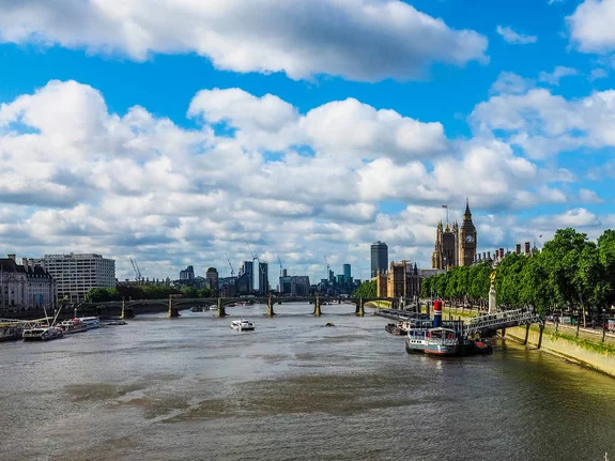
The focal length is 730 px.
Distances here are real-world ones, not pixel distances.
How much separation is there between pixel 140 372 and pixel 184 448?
32940 mm

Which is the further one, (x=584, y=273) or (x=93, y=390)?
(x=584, y=273)

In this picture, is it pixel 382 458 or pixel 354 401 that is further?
pixel 354 401

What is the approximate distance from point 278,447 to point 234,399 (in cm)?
1551

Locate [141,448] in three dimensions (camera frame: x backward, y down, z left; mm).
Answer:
(-39872, 12002, 9118)

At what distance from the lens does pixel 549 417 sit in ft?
151

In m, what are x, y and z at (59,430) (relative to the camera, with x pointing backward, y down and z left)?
(-44.82, 12.37, 15.35)

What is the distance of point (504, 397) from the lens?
174 ft

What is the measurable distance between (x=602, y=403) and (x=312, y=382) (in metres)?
24.0

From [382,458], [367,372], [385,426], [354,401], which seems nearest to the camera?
[382,458]

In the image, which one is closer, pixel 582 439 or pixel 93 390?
pixel 582 439

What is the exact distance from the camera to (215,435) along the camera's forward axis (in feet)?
140

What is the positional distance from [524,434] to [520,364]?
30.3 meters

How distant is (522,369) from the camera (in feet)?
220

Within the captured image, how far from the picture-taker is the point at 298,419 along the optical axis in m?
46.8

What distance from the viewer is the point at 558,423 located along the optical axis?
44.5 m

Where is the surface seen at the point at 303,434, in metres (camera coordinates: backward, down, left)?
(-42.62, 12.00, 0.25)

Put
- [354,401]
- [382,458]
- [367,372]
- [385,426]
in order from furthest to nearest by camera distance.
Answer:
1. [367,372]
2. [354,401]
3. [385,426]
4. [382,458]

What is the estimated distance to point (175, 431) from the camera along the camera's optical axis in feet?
144

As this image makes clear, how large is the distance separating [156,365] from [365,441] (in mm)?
41291

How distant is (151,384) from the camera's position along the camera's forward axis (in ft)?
207

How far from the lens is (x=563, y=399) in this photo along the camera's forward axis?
5116cm

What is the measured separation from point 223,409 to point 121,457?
13.3 metres
